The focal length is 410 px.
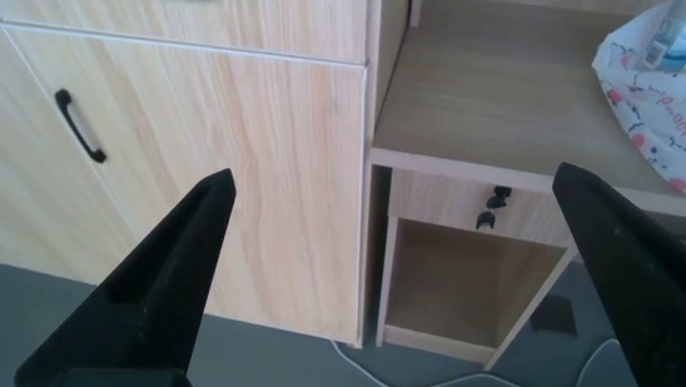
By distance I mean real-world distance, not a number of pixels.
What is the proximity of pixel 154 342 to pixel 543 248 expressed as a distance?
2.384 ft

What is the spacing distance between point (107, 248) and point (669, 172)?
0.98 meters

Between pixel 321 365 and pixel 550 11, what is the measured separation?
35.56 inches

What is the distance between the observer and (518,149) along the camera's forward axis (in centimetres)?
50.6

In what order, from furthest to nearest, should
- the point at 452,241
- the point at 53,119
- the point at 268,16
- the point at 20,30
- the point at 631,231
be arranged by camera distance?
the point at 452,241, the point at 53,119, the point at 20,30, the point at 268,16, the point at 631,231

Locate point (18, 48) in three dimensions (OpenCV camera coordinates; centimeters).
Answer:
(-40.3, -18.1, 52.0)

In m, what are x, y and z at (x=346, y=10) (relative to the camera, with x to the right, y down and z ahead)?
(0.003, -0.173, 0.392)

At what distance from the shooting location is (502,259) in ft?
3.14

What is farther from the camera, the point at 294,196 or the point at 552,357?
the point at 552,357

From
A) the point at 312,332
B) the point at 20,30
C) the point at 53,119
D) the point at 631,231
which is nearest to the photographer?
the point at 631,231

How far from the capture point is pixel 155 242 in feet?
0.32

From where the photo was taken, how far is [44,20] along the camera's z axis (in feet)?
1.58

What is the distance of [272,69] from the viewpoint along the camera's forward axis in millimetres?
457

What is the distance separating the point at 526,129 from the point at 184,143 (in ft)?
1.51

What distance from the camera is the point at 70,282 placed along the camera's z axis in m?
1.17

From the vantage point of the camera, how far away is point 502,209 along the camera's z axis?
0.54 metres

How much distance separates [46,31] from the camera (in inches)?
19.32

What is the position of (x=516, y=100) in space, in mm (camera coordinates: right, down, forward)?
(242, -129, 568)

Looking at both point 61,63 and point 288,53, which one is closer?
point 288,53

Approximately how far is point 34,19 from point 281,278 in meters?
0.54

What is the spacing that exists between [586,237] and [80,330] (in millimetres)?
120

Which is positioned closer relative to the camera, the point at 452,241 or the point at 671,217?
the point at 671,217

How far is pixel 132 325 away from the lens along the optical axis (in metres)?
0.08
